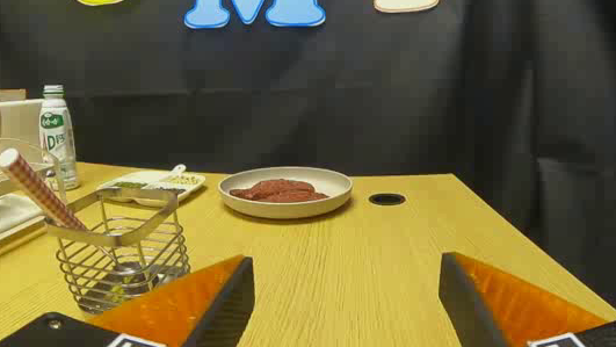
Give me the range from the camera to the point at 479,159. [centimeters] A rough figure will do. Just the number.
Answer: 83
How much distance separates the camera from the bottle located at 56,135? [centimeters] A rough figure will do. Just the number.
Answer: 54
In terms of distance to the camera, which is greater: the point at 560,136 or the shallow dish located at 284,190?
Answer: point at 560,136
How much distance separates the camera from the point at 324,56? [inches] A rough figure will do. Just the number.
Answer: 33
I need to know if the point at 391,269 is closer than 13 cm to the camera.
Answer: no
